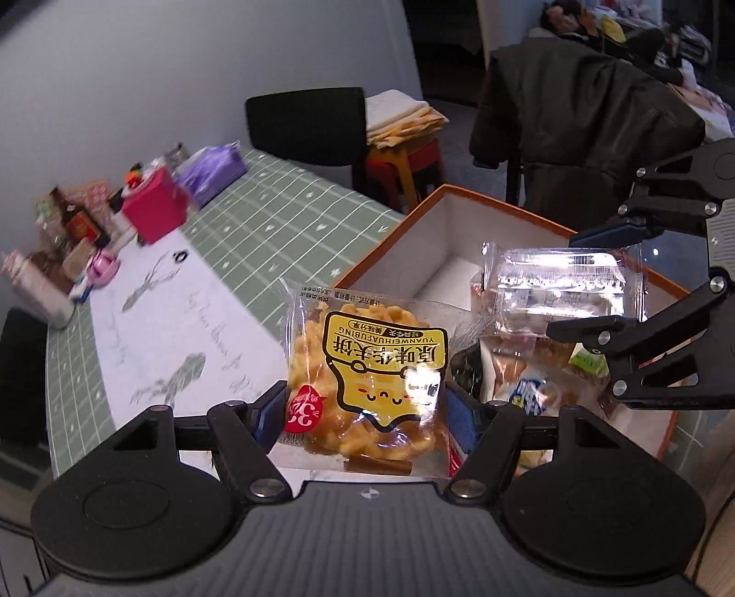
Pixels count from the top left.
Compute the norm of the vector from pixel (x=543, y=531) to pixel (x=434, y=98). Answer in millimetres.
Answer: My estimate is 2830 mm.
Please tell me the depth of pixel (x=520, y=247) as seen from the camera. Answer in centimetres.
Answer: Roughly 33.4 cm.
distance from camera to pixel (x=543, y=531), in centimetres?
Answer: Its depth is about 4.3 cm.
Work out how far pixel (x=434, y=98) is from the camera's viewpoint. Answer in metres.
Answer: Close to 2.278 m.
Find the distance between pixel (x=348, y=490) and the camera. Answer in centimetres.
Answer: Looks like 5.9 cm.
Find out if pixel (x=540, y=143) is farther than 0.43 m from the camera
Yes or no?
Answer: Yes.
